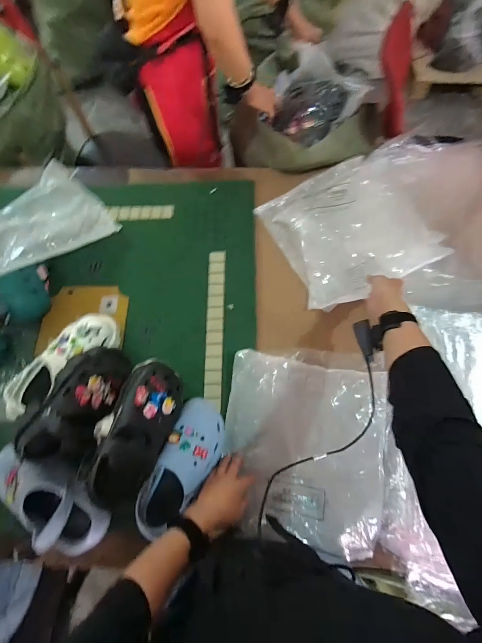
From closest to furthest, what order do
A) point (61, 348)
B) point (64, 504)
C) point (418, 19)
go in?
1. point (64, 504)
2. point (61, 348)
3. point (418, 19)

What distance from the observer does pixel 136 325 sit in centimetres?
72.7

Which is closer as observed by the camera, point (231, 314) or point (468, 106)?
point (231, 314)

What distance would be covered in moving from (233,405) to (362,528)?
32.8 centimetres

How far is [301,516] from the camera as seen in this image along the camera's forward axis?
1.873 ft

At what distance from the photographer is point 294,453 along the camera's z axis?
2.019 feet

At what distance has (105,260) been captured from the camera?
79.0 cm

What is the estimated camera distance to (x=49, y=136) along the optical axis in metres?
0.99

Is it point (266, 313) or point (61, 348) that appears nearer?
point (61, 348)

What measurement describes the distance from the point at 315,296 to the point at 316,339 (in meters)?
0.10

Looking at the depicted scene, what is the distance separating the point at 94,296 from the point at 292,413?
58.4cm

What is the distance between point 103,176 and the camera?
863 millimetres

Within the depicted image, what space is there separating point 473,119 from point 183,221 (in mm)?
1826

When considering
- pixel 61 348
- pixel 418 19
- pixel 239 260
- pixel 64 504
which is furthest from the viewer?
pixel 418 19

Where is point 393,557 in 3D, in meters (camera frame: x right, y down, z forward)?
(0.281, 0.436, 0.552)

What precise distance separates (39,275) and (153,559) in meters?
0.64

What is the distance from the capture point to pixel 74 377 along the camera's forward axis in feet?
1.90

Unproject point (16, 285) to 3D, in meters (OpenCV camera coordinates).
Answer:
(-0.499, -0.079, 0.665)

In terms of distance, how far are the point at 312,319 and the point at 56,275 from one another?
637 millimetres

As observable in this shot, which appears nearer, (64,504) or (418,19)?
(64,504)

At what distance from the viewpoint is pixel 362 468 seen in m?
0.58

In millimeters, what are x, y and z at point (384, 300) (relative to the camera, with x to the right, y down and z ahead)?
(261, -38, 545)

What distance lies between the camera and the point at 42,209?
2.567 feet
